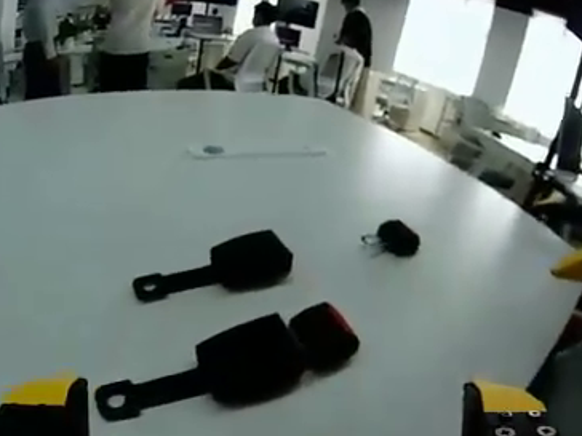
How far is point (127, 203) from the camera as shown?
411mm

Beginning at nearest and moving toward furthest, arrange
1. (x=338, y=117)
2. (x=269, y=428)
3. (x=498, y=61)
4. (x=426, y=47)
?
(x=269, y=428)
(x=338, y=117)
(x=498, y=61)
(x=426, y=47)

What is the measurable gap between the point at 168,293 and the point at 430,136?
4690 mm

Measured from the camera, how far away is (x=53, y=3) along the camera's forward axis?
1.752 m

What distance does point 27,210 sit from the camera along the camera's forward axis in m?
0.349

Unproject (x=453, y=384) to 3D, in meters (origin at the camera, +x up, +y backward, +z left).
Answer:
(-0.155, -0.266, -0.155)

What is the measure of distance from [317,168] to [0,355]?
576 mm

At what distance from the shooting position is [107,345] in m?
0.232

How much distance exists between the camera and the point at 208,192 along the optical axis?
478mm

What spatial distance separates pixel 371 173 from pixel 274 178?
231 mm

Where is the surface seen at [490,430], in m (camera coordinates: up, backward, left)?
(-0.057, -0.067, -0.055)

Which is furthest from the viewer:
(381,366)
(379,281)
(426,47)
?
(426,47)

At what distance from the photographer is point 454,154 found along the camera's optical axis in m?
2.473

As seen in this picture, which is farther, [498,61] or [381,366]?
[498,61]

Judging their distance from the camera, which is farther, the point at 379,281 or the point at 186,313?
the point at 379,281

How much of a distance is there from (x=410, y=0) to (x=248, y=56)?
404.8 centimetres

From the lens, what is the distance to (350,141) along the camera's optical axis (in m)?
0.857

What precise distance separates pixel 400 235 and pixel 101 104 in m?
0.831

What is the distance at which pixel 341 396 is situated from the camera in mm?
243

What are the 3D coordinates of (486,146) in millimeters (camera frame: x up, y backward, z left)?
(537, -2198, -1472)

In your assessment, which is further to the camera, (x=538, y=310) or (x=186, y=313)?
(x=538, y=310)

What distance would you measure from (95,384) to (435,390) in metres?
0.285

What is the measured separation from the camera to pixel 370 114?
12.903 feet
